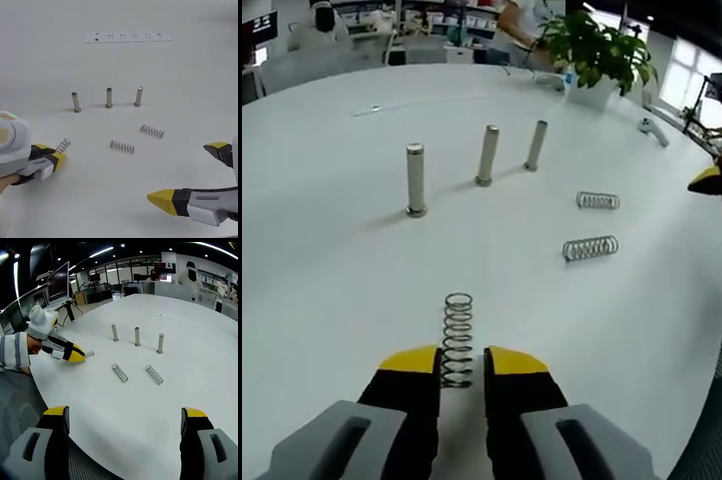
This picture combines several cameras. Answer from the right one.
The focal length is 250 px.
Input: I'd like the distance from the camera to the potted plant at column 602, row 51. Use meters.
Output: 0.480 meters or so.
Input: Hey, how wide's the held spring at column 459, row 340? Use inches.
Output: About 0.6 inches across.
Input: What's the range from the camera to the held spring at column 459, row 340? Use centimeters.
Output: I'd say 12.9 centimeters.
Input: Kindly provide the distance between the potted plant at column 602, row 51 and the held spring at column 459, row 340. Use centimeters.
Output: About 79.3 centimeters apart.
